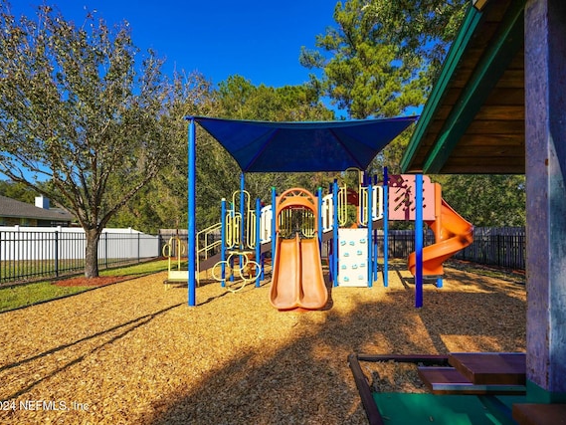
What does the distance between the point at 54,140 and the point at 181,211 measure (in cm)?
1829

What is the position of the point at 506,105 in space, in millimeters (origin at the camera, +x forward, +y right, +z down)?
(2754, 1886, -905)

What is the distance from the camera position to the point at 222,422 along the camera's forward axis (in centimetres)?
266

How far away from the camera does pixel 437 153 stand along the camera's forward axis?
3299 mm

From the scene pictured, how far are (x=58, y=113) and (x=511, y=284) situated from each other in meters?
13.5

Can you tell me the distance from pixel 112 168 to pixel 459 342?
406 inches

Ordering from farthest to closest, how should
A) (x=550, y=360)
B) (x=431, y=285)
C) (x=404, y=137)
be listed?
(x=404, y=137) > (x=431, y=285) > (x=550, y=360)

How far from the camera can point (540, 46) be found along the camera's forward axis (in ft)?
5.64

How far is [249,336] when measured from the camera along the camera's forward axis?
490 cm

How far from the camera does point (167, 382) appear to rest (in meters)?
3.42

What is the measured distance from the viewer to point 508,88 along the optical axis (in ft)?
8.50

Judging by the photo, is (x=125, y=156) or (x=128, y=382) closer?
(x=128, y=382)

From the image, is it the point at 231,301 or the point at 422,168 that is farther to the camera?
the point at 231,301

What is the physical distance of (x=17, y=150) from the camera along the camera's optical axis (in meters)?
9.45

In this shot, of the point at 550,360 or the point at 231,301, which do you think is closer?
the point at 550,360

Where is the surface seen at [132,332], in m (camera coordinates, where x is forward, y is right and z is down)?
(5.13, -2.24, 1.80)

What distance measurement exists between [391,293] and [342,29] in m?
18.4

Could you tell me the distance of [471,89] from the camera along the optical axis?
251cm

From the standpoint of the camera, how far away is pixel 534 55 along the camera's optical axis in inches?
69.5

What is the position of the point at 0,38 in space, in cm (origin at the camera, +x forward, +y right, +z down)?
(904, -730, -451)

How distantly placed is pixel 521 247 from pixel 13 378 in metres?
15.8

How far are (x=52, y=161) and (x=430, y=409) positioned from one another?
10647 millimetres

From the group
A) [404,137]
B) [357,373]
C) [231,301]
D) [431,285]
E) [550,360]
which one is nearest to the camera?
[550,360]
